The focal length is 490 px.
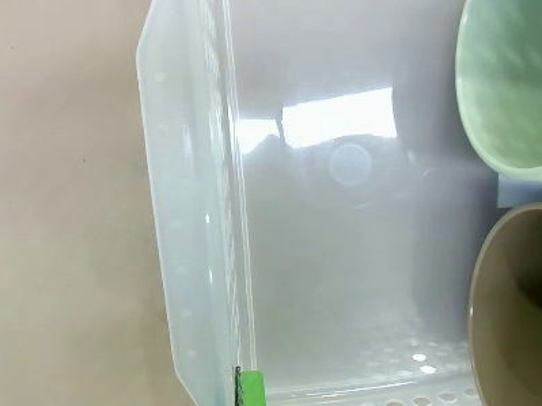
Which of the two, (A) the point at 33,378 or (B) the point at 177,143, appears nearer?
(B) the point at 177,143

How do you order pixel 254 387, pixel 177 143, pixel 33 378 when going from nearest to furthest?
1. pixel 177 143
2. pixel 254 387
3. pixel 33 378

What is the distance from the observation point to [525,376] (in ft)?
0.542

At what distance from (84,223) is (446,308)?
15.0 centimetres

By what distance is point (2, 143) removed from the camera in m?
0.167

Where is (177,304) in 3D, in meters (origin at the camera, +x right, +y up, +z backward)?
(-0.019, -0.021, -0.097)

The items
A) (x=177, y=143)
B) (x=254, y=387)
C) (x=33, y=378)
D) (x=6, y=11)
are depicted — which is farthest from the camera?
(x=33, y=378)

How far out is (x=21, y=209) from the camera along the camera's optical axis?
0.568ft

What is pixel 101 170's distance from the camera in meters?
0.173

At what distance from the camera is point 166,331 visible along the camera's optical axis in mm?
187

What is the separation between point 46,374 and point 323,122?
0.506ft

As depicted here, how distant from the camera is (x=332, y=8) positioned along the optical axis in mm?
168

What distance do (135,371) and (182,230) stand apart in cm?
12.1

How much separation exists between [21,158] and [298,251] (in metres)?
0.111

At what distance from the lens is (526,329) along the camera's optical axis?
0.567 feet

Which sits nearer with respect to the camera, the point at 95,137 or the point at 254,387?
the point at 254,387

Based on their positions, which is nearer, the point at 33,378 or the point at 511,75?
the point at 511,75

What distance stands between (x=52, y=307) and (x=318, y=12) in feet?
0.502

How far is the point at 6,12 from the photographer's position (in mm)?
158

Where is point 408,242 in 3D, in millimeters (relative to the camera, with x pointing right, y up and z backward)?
(54, -15, -187)

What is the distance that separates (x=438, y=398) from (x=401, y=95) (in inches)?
4.75

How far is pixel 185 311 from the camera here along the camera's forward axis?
0.098 metres

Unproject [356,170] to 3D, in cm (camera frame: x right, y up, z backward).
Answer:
(3.2, 1.2, -18.0)
